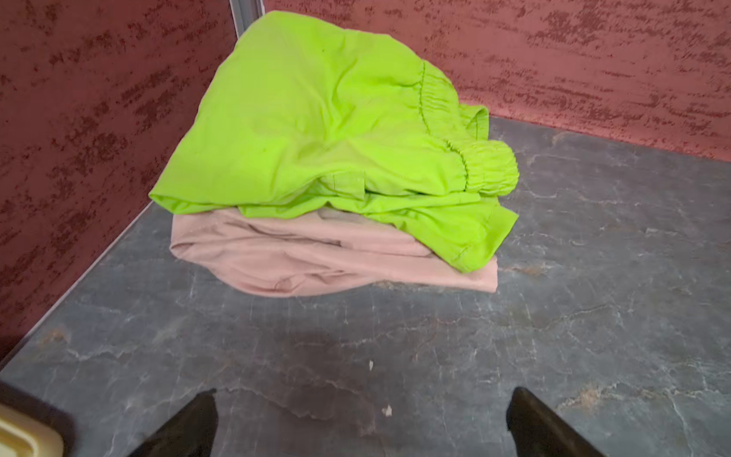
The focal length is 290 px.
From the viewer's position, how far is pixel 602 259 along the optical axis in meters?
0.286

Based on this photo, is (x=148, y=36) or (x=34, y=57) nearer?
(x=34, y=57)

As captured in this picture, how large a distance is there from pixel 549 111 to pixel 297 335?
46.6cm

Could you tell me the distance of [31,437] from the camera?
152mm

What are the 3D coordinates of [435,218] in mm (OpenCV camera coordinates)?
(56, -7, 238)

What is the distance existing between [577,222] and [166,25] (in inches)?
19.15

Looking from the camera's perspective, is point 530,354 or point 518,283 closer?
point 530,354

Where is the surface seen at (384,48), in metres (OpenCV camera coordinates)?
(0.020, -0.177, 0.317)

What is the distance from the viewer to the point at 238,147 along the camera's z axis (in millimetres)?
210

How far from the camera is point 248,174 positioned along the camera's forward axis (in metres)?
0.205

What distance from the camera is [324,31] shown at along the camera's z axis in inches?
12.67

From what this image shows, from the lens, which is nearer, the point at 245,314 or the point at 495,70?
the point at 245,314

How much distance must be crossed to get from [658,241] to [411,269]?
0.914 feet

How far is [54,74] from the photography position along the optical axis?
0.770 feet

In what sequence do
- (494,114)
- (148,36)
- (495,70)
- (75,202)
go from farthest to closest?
(494,114) > (495,70) > (148,36) > (75,202)

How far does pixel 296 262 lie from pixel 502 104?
405mm

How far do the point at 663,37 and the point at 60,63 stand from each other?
2.032 ft

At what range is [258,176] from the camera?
204mm

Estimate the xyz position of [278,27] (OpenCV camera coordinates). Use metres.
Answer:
(-0.088, -0.188, 0.300)

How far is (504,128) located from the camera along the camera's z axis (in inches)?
16.47

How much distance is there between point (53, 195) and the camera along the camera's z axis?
249 millimetres

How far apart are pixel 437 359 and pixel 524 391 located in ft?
0.440

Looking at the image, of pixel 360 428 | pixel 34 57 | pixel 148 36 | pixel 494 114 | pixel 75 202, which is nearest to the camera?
pixel 360 428
